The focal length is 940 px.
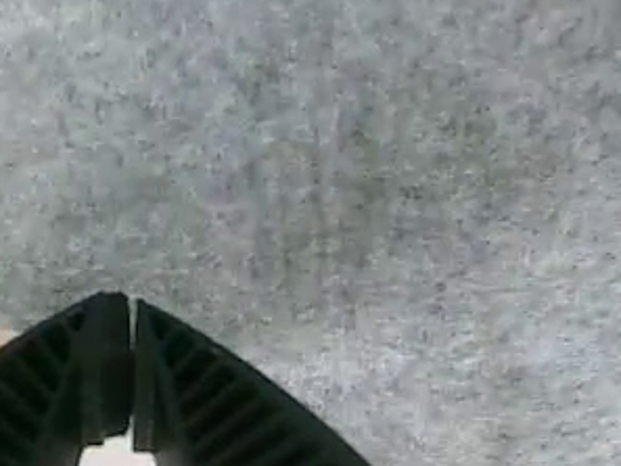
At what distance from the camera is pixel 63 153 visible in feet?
0.624

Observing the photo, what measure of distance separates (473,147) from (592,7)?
34 millimetres

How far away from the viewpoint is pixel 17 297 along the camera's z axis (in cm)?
21.6

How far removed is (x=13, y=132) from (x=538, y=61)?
103mm

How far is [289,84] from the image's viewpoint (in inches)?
7.09

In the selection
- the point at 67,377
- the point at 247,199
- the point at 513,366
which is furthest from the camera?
the point at 513,366

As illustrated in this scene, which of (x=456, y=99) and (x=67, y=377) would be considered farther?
(x=456, y=99)

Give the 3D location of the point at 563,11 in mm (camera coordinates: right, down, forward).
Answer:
(44, -39, 171)

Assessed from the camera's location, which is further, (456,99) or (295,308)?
(295,308)

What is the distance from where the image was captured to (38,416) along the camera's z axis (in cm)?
10.6

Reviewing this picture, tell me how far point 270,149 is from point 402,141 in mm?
26

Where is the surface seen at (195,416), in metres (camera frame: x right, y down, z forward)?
(-0.013, 0.021, 0.109)

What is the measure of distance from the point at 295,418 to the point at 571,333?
0.412ft

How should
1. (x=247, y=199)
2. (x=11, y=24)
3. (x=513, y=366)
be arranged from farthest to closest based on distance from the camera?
(x=513, y=366) → (x=247, y=199) → (x=11, y=24)

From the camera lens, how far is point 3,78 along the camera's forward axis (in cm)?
17.9

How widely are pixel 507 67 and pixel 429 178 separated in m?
0.028

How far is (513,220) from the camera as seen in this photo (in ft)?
0.658

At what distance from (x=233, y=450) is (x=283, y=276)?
0.355 ft

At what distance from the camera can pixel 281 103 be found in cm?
18.3

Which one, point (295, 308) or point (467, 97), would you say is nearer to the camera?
point (467, 97)

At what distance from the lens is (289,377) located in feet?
0.757

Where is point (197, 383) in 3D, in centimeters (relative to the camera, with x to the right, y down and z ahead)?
(-1.4, 1.8, 11.6)

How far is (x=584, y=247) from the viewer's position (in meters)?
0.205
